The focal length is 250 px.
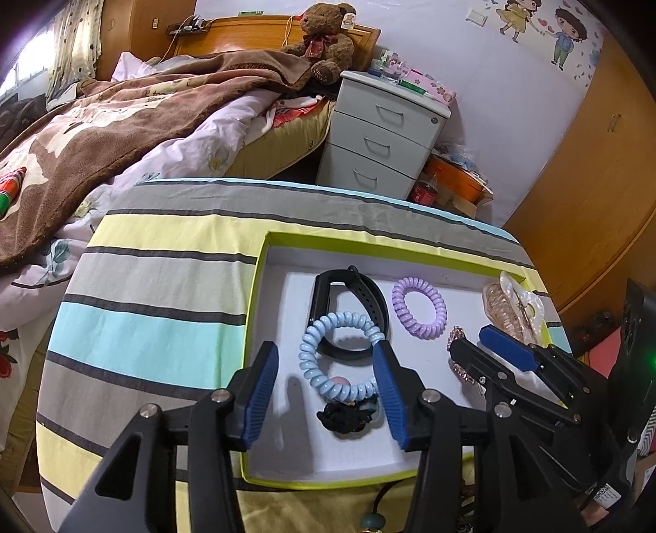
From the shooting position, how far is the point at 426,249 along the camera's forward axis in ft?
0.821

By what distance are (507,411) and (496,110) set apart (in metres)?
1.405

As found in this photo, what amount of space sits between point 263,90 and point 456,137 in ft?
3.187

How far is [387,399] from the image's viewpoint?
0.089 metres

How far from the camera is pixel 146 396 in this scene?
112 millimetres

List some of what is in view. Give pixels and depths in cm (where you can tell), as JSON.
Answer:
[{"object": "brown blanket", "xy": [103, 123]}, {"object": "wooden wardrobe", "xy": [595, 164]}, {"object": "charm", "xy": [345, 416], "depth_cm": 11.8}, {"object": "striped cloth", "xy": [156, 295], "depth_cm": 15.1}, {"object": "light blue coil hair tie", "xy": [320, 361]}, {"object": "purple coil tie", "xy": [418, 308]}]

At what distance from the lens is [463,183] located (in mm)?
973

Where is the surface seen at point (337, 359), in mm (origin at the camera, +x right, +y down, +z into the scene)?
(8, 49, 156)

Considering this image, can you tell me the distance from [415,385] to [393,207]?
23.4 centimetres

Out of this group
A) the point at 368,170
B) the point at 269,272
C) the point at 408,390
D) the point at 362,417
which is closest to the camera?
the point at 408,390

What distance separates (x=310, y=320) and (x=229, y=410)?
3.33 inches

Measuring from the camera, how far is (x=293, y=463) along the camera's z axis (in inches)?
4.42

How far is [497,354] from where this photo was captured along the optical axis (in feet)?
0.535

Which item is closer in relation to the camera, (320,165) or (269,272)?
(269,272)

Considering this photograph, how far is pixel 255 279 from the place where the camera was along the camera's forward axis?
143 mm

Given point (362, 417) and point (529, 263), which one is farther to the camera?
point (529, 263)

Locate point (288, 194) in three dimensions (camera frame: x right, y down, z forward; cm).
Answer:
(-3.7, -9.1, 24.7)

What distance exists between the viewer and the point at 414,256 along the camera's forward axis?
0.631ft
